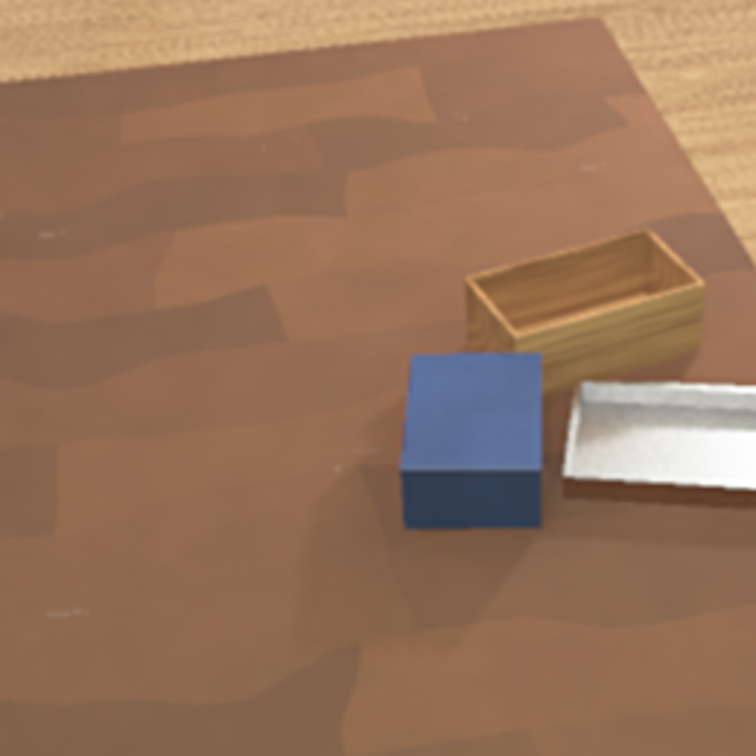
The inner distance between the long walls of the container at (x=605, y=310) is 5.6 cm.
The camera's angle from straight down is 54 degrees.
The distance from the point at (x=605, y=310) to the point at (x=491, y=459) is 12.3 cm.
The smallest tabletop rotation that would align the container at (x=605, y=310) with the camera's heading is 70 degrees.
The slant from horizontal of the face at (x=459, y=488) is 90 degrees.
